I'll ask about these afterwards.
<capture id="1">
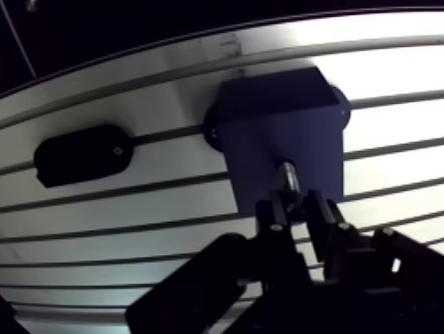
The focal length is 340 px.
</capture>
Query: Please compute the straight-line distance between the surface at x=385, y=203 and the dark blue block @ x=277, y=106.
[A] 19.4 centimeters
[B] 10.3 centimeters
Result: [A]
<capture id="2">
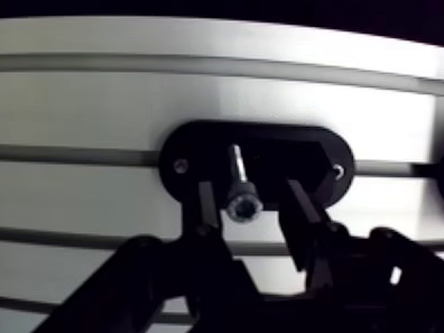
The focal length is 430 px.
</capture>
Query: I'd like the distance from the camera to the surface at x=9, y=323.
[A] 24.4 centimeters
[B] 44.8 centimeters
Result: [A]
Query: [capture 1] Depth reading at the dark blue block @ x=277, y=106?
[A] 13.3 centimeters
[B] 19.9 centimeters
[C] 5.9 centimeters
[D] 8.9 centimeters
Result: [B]
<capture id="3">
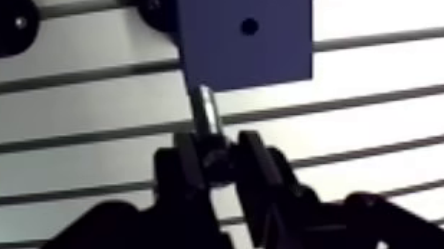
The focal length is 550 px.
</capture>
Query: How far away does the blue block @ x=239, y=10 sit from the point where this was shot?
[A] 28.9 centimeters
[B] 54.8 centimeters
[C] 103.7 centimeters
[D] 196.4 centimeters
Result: [A]
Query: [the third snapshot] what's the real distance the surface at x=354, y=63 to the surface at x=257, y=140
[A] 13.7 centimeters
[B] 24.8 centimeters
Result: [B]
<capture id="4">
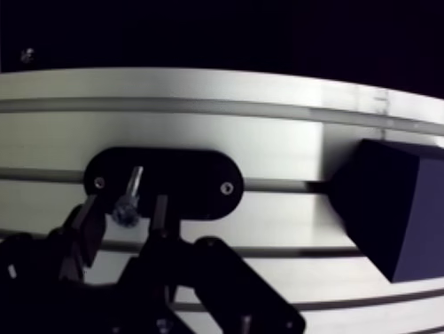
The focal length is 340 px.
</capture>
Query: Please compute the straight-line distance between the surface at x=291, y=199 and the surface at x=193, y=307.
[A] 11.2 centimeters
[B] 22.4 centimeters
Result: [A]
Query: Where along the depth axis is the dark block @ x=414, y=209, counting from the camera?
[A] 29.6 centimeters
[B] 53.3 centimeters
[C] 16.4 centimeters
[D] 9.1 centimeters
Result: [C]
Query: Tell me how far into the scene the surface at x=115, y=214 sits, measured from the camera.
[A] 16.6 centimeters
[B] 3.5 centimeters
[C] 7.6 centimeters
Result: [A]
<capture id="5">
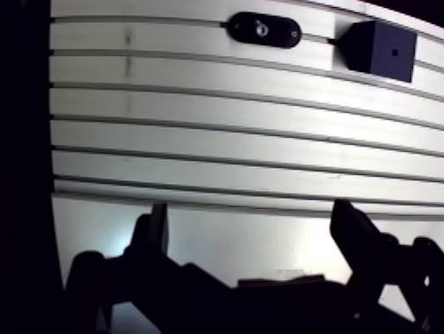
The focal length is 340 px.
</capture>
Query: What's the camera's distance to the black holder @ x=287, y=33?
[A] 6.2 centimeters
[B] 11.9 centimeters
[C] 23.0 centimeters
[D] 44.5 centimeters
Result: [D]
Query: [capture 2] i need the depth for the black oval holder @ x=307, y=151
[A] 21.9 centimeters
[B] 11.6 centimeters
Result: [A]
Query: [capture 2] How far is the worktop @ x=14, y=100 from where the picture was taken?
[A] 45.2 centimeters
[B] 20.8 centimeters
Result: [B]
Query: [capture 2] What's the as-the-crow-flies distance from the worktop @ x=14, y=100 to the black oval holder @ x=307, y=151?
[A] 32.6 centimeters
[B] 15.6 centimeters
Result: [B]
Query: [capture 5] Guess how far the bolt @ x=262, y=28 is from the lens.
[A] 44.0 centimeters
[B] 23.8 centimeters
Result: [A]
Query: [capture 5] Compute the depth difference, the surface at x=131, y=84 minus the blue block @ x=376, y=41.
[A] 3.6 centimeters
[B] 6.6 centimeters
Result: [B]
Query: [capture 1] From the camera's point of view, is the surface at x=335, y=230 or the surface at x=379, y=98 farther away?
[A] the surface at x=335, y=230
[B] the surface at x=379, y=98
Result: [B]
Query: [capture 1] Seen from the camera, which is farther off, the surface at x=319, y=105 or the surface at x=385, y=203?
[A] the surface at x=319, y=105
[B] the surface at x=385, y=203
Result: [B]
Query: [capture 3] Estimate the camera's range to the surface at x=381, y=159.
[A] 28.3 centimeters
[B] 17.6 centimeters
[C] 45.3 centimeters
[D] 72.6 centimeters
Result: [C]
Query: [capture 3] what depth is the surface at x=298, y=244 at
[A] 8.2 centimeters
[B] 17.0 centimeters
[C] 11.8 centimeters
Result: [C]
